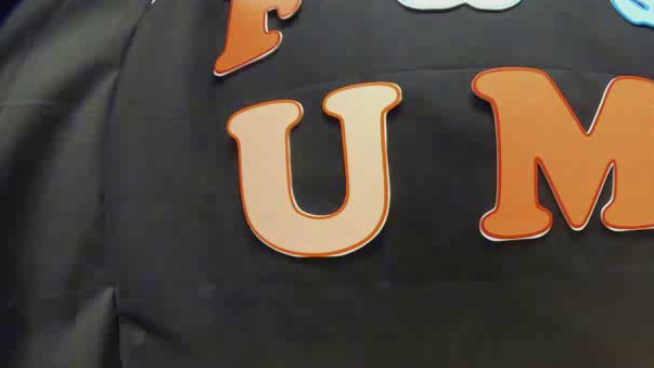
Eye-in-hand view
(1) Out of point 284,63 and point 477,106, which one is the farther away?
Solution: point 284,63
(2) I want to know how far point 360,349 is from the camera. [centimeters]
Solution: 57.8 cm
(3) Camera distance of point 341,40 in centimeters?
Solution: 59.8 cm
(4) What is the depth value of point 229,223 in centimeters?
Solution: 66.6 cm
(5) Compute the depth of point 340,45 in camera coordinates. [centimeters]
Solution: 59.8 cm
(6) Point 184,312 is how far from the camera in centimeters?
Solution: 64.3 cm
